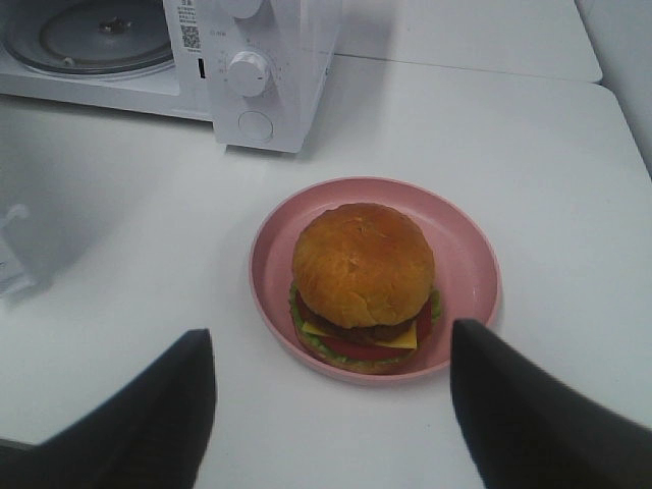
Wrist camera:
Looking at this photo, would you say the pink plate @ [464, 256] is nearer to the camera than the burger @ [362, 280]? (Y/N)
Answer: N
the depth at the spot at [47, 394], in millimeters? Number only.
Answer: 366
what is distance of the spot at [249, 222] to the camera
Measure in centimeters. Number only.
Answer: 48.6
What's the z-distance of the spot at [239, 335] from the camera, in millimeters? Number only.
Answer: 402
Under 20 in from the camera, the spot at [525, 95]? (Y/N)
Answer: N
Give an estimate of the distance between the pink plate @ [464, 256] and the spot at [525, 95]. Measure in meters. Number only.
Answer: 0.308
